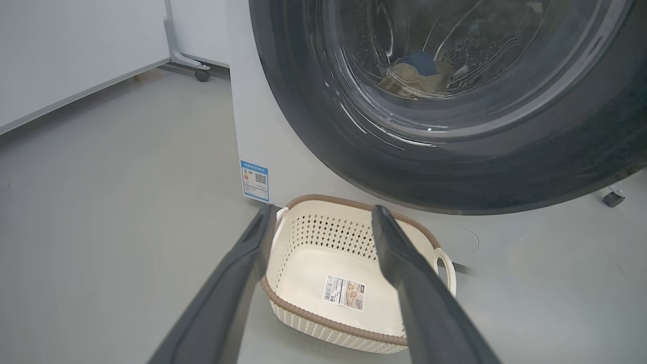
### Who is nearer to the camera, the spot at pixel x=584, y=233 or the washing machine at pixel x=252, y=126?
The washing machine at pixel x=252, y=126

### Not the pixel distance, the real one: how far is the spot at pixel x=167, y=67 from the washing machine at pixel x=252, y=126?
1.008 m

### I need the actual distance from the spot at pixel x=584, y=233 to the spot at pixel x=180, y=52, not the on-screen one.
1.625 m

